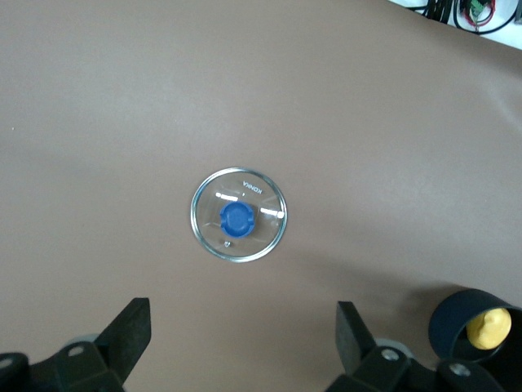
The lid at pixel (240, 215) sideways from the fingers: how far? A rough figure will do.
3 centimeters to the left

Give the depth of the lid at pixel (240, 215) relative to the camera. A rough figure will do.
52 centimeters

